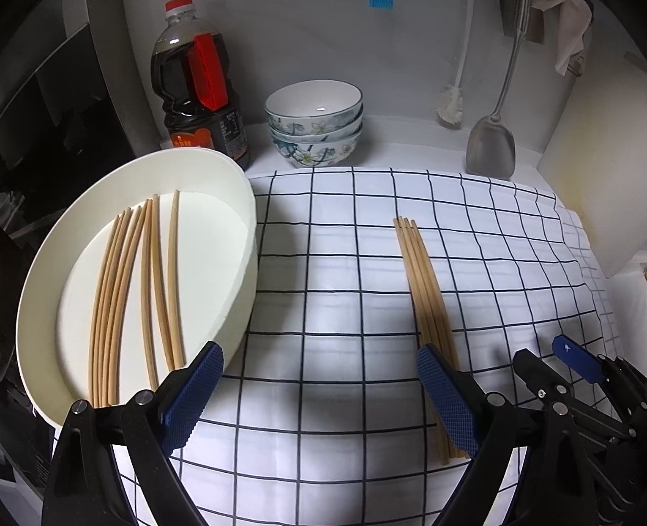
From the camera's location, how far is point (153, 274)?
0.663 ft

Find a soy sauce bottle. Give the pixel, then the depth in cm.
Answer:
(198, 88), 21.9 cm

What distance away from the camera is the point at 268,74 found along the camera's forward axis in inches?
11.37

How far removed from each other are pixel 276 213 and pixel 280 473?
0.793ft

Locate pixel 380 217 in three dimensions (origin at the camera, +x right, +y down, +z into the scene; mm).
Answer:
(61, -49, 272)

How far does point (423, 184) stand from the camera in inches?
11.18

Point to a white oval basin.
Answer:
[244, 228]

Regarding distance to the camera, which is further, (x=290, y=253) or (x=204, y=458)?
(x=290, y=253)

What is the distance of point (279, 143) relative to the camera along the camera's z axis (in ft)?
0.918

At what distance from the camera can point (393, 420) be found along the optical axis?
16.1 cm

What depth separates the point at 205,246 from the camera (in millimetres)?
224

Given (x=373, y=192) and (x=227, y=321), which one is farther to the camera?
(x=373, y=192)

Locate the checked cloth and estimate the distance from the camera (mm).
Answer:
(342,253), 246 mm

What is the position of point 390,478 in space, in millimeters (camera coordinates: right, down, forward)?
(49, 153, 133)

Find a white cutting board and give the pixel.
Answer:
[595, 160]

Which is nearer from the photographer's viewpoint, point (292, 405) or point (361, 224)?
point (292, 405)

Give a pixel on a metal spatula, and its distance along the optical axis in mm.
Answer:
(492, 143), 277 mm

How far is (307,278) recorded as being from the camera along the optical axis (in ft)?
0.756

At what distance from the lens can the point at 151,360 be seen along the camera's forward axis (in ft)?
0.523

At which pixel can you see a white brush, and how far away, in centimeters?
(451, 101), 30.0 centimeters

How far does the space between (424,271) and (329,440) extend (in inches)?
6.57

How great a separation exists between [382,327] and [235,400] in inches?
5.15

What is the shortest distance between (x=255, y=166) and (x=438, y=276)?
27.4 cm
